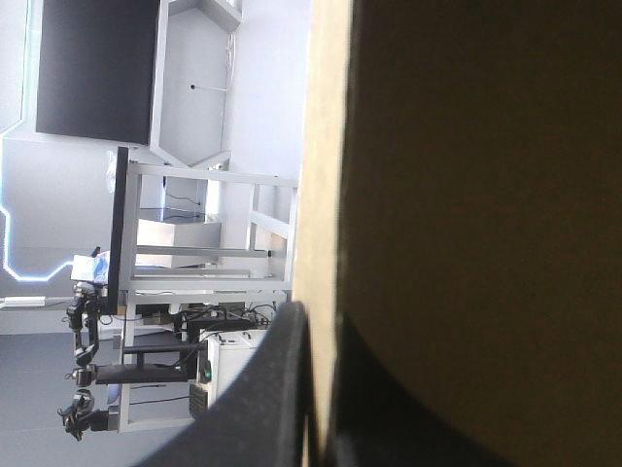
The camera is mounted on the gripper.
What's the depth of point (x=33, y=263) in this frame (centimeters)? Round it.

About 476 cm

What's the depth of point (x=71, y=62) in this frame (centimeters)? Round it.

About 505 cm

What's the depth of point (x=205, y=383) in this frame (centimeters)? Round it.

About 243 cm

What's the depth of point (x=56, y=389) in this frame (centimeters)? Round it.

About 410 cm

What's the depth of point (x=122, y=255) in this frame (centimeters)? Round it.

About 250 cm

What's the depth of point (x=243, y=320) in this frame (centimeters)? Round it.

About 303 cm

